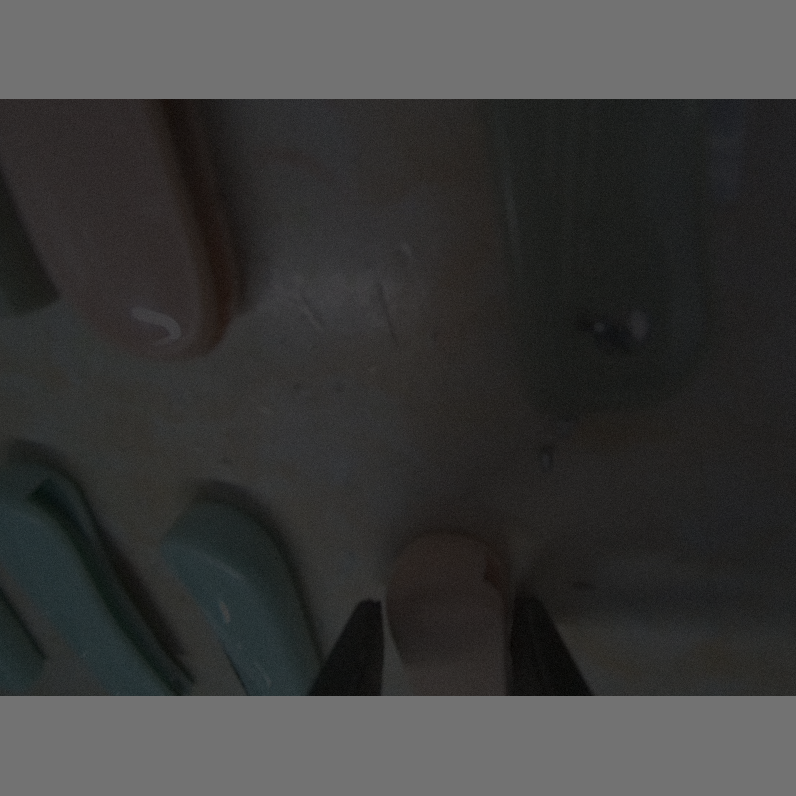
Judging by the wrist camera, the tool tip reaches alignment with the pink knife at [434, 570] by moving up.
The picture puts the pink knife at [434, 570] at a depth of 9 centimeters.
